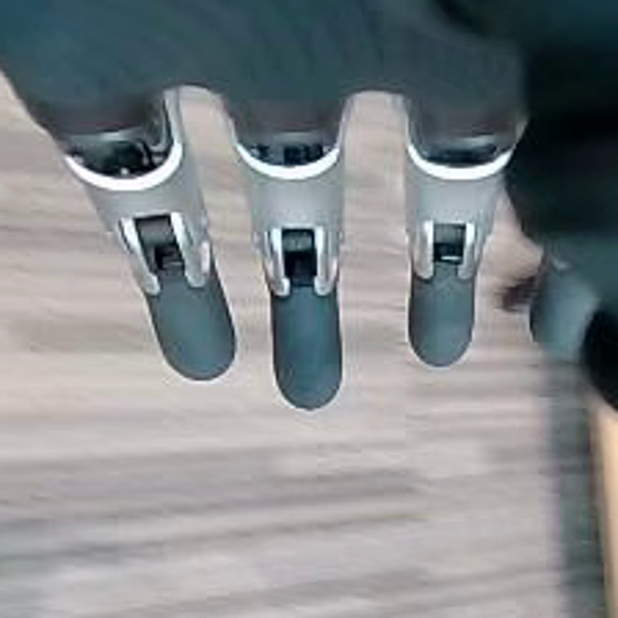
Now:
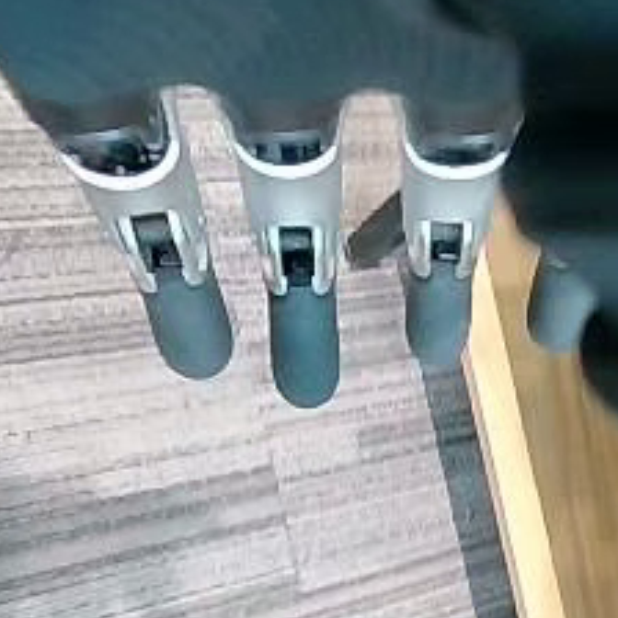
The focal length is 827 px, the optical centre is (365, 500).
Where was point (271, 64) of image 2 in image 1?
on the gripper
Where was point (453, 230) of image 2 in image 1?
on the gripper
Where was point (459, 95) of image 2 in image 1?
on the gripper
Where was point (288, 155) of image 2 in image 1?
on the gripper
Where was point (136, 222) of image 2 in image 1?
on the gripper
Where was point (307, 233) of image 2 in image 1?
on the gripper
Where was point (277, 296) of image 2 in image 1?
on the gripper
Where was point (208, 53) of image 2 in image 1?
on the gripper
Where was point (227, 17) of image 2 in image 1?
on the gripper
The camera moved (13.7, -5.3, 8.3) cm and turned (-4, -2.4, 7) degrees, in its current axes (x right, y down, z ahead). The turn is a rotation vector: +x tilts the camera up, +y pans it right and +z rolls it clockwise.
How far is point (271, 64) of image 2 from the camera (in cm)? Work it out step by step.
Same point in image 1: it moves with the camera, so can't triangulate
Depth ≈ 8.0 cm
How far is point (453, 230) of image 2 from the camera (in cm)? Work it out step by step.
Same point in image 1: it moves with the camera, so can't triangulate
Depth ≈ 14.0 cm
